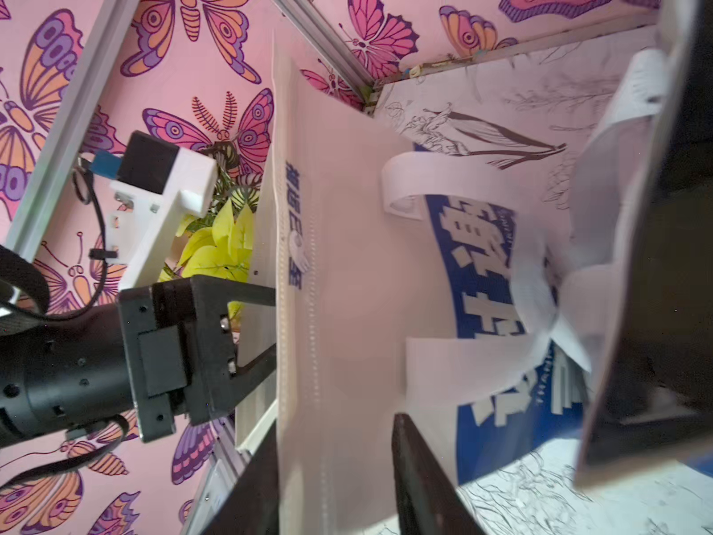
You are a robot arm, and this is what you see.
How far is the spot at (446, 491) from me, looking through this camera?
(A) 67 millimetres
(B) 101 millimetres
(A) 67 millimetres
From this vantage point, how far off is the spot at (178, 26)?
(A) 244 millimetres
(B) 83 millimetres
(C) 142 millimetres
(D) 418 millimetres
(D) 418 millimetres
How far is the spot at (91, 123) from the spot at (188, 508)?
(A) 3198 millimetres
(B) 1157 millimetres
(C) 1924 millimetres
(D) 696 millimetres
(D) 696 millimetres
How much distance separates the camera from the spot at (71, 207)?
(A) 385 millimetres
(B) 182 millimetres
(A) 385 millimetres
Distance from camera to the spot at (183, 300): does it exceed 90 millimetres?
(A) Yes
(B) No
(A) Yes
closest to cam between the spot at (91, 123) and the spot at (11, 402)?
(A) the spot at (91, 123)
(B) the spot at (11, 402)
(B) the spot at (11, 402)
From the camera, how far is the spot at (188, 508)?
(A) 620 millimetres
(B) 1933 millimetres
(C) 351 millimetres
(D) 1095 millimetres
(A) 620 millimetres
